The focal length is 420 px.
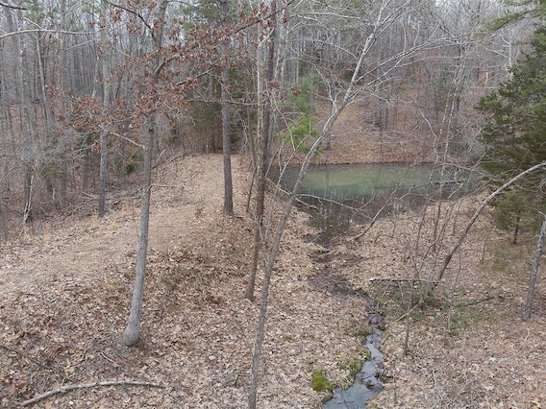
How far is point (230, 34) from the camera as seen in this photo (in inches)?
244

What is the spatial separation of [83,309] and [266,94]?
5671 mm

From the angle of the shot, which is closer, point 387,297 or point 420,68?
point 387,297

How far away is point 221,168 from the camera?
81.6 feet

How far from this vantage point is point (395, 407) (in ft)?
23.7

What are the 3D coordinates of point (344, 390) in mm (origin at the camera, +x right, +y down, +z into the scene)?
(1359, 3528, 7965)

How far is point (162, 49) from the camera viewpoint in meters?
6.22

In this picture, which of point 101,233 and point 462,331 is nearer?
point 462,331

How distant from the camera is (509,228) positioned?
43.4 ft

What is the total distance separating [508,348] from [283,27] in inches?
394

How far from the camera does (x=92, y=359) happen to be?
24.0 feet

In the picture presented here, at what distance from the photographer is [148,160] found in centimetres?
698

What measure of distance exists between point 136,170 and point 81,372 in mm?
15462

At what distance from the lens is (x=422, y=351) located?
28.7 ft

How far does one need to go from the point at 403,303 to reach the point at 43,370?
8.44 m

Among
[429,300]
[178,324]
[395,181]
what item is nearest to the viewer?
[178,324]

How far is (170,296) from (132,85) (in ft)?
15.8

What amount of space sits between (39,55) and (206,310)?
44.9 ft

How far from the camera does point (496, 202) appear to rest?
41.5 feet

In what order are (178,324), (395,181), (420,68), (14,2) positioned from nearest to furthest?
(178,324), (14,2), (395,181), (420,68)

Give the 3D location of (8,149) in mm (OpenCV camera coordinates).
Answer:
(-11035, -2303, 17501)

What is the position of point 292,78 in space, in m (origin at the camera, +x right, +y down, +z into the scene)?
(1.40, -8.95, 29.75)

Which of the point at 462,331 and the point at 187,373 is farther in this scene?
the point at 462,331
